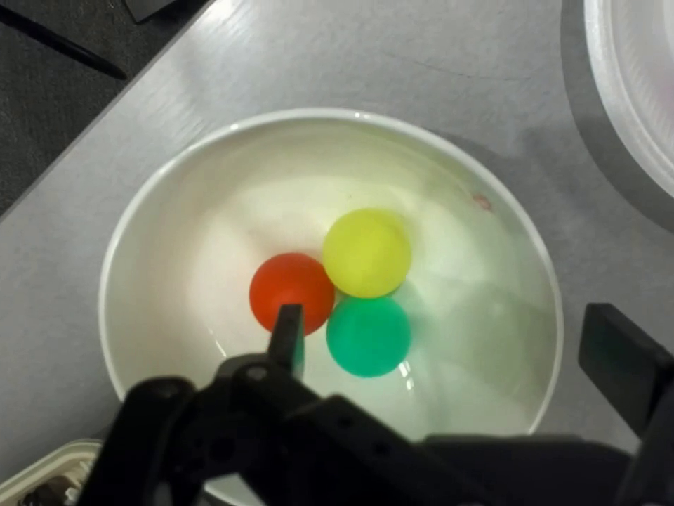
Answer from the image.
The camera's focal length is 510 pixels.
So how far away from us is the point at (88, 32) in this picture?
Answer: About 103.4 centimetres.
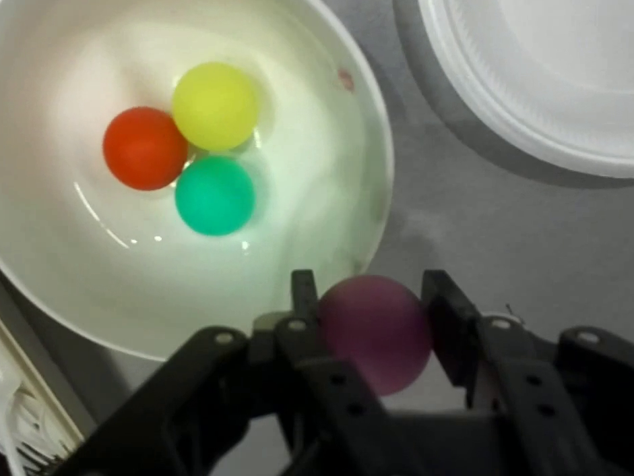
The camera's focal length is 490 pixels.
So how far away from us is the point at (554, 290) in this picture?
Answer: About 30.9 centimetres.
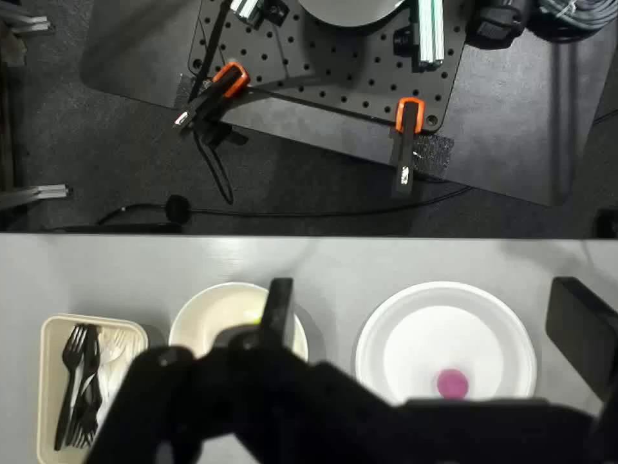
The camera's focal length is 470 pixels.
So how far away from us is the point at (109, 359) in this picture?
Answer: About 69.5 centimetres.
